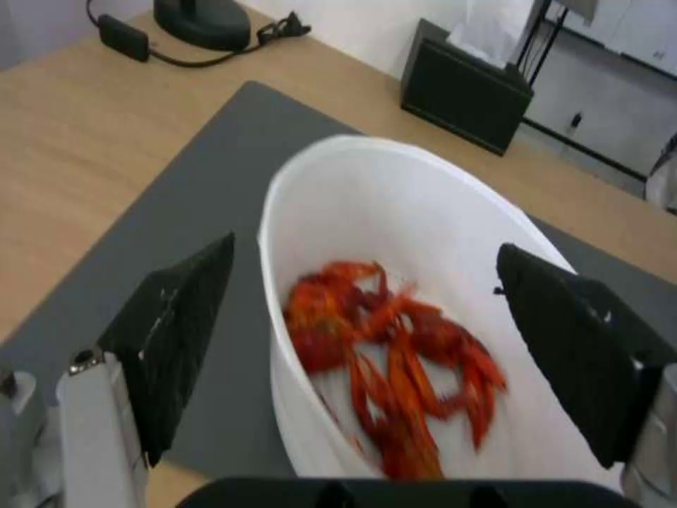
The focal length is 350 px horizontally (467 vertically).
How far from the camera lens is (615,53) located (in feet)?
7.779

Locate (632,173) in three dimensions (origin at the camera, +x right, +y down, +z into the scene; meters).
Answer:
(2.356, -0.487, 2.709)

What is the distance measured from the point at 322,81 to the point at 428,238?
0.357m

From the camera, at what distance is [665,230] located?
0.625 metres

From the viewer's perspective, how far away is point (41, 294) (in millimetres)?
224

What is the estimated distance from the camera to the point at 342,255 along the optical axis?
277 millimetres

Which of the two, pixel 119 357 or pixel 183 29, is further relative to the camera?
pixel 183 29

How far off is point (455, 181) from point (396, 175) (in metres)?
0.046

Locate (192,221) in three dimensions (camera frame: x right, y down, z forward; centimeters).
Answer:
(-12.6, -2.2, 29.7)

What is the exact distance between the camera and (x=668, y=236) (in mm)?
611

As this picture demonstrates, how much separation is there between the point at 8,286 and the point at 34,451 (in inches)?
8.36

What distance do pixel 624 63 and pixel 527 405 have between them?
3.086m

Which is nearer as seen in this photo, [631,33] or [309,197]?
[309,197]

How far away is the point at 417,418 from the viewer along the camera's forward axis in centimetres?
21.8

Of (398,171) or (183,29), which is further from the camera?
(183,29)

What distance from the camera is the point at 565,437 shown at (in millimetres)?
204

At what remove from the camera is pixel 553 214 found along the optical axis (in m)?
0.529

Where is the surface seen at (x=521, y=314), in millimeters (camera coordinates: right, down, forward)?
(59, 14, 110)

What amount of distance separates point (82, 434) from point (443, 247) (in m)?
0.262

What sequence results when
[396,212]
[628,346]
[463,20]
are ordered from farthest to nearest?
[463,20], [396,212], [628,346]

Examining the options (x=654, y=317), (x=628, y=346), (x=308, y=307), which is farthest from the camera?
(x=654, y=317)

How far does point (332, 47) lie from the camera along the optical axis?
0.668m

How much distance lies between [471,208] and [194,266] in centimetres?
22.7
